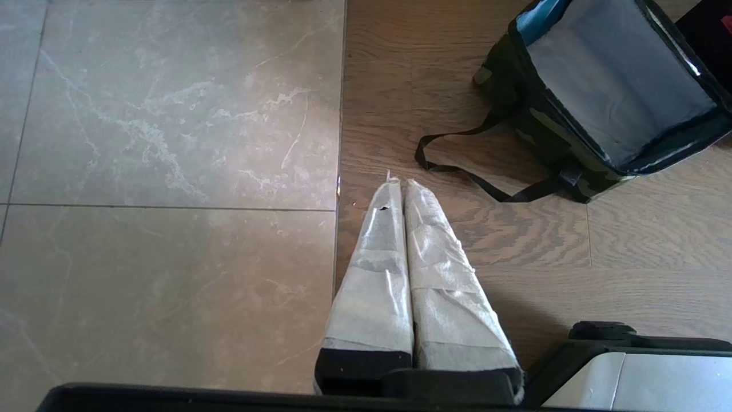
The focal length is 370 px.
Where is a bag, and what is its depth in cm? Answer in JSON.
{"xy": [593, 78], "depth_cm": 67.1}
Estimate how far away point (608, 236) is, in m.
0.64
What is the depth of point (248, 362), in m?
0.61
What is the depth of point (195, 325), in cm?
63.1
